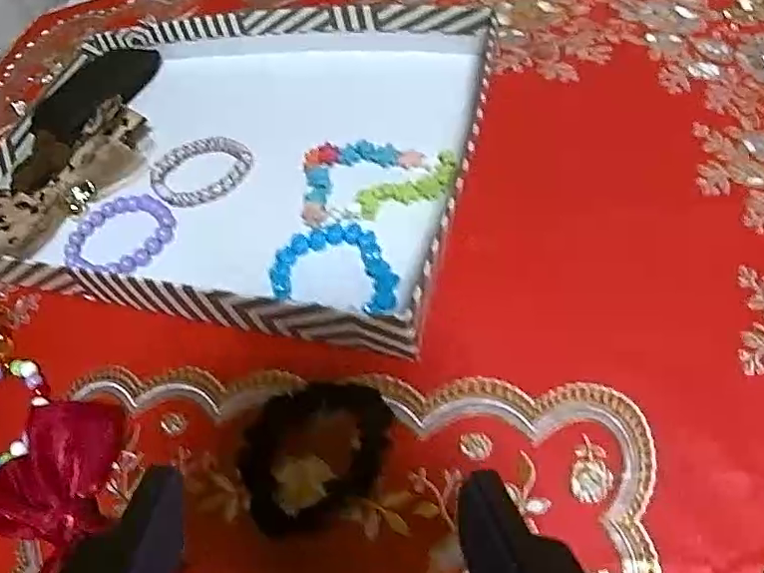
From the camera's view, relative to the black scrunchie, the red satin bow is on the left.
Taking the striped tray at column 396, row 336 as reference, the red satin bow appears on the left side in the photo.
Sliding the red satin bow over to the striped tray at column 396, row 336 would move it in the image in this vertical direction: up.
